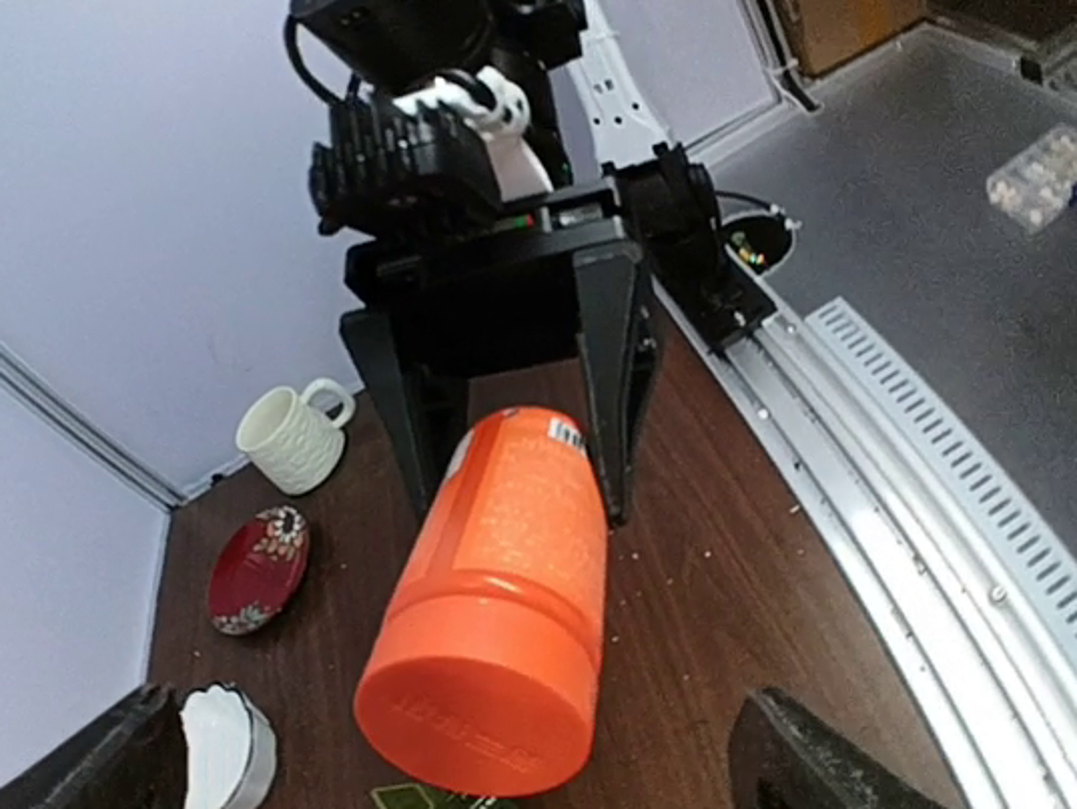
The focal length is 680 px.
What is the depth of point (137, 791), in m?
0.078
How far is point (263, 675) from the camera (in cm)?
60.1
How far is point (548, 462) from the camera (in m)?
0.181
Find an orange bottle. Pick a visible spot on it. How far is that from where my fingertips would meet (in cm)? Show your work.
Where the fingertips would meet: pixel (460, 736), depth ~ 9.3 cm
Orange bottle: pixel (482, 675), depth ~ 12.1 cm
Ahead = object depth - fingertip depth = 12.1 - 9.3 = 2.8 cm
Right of the fingertips ~ 0.4 cm
Down from the fingertips ~ 0.2 cm
Distance = sqrt(ahead**2 + right**2 + down**2) = sqrt(2.8**2 + 0.4**2 + 0.2**2) = 2.8 cm
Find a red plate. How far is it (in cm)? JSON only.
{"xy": [259, 571], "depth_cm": 69.5}
